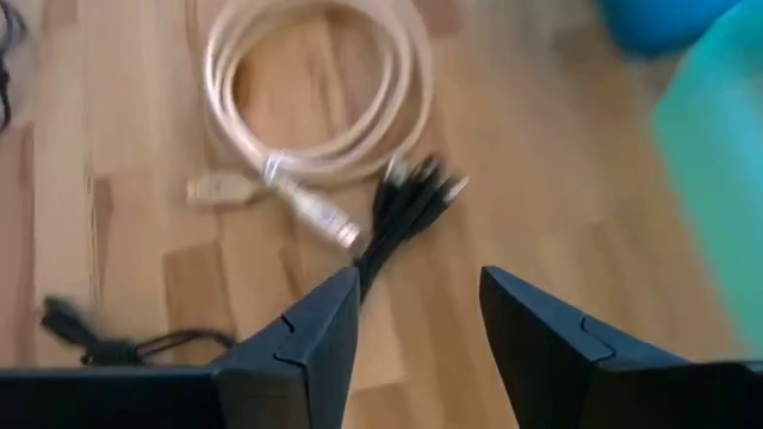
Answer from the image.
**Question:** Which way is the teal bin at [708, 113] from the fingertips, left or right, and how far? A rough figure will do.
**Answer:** Right: 13 centimetres

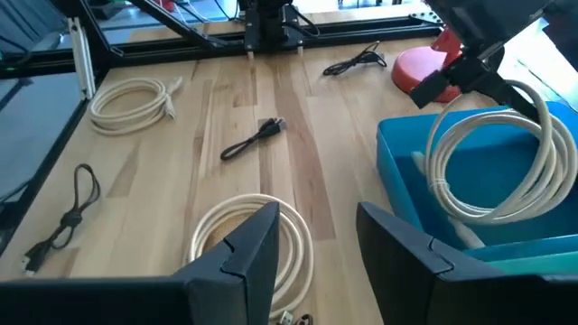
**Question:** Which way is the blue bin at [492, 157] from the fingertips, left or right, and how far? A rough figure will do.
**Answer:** Right: 27 centimetres

